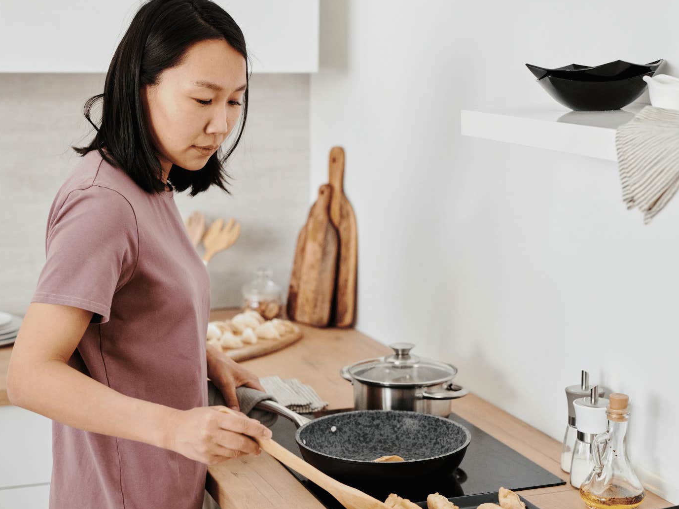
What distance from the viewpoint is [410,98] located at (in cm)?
204

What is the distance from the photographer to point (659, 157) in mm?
910

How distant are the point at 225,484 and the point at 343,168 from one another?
1.20 metres

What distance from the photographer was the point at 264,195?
2606 millimetres

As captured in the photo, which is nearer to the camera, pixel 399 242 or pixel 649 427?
pixel 649 427

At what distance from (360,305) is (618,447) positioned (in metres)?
1.14

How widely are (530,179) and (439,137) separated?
343 millimetres

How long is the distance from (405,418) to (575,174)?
1.67 feet

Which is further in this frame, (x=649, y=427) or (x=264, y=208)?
(x=264, y=208)

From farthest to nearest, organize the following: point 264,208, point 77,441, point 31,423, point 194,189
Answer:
point 264,208 > point 31,423 > point 194,189 > point 77,441

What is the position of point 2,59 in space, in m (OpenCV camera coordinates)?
(-0.76, -0.44, 1.99)

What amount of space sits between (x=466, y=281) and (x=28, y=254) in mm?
1207

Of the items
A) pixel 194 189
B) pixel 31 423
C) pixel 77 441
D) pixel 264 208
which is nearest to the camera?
pixel 77 441

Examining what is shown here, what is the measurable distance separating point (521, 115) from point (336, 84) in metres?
1.28

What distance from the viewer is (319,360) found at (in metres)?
2.14

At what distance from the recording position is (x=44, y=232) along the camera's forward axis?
2381mm

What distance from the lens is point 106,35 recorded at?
6.73 ft

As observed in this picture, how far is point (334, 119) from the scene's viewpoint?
2464mm

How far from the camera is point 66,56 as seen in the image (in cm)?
203

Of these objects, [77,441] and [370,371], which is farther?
[370,371]

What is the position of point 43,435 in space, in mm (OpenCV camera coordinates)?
(-647, 395, 1938)

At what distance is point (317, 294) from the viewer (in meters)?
2.41

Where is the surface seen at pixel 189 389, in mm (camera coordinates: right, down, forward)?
(-221, 198, 1309)
